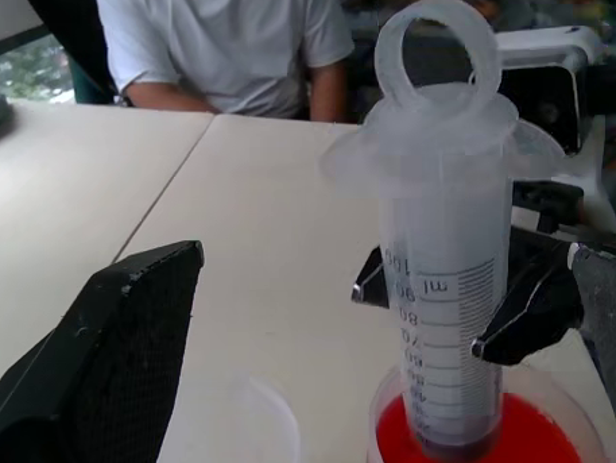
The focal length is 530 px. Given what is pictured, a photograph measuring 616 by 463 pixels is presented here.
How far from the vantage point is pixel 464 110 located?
126mm

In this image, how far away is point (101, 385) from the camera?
0.06m

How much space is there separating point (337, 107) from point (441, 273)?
0.89 meters

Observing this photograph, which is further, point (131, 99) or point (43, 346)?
point (131, 99)

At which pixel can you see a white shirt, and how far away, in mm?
(223,4), 892 mm

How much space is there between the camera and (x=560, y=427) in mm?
208

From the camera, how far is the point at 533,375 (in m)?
0.21

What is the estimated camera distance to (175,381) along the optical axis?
8.8 centimetres

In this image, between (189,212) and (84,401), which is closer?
(84,401)

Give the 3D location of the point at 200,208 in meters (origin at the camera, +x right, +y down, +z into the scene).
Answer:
(-0.102, -0.021, 0.509)

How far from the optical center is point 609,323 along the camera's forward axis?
82 mm

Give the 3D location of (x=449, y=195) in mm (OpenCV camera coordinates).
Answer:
(34, -9, 126)

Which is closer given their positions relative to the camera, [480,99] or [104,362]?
[104,362]

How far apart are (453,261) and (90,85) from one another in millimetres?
1162

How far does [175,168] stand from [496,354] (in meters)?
0.48

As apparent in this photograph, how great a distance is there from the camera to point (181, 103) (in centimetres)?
92.9

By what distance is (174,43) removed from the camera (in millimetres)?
912
